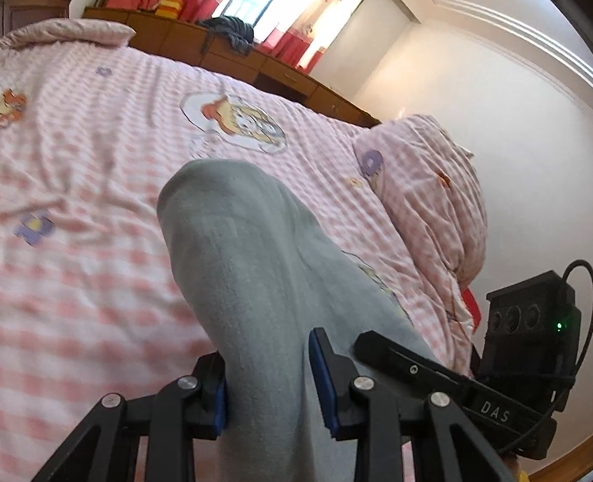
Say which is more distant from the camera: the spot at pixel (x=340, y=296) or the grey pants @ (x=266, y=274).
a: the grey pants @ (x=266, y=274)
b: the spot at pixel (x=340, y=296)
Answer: b
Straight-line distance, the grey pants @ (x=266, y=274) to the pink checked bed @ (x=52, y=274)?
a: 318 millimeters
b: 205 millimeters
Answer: b
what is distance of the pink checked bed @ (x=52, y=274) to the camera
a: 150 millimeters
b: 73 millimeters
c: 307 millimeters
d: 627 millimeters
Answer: a
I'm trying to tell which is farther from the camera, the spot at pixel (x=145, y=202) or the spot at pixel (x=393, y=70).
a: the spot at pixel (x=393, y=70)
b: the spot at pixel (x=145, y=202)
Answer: a
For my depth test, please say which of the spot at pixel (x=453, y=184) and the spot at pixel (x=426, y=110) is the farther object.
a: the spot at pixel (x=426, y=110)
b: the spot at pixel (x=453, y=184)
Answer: a
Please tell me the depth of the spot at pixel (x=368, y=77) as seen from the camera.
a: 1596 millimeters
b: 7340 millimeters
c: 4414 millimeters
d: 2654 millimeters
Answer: d
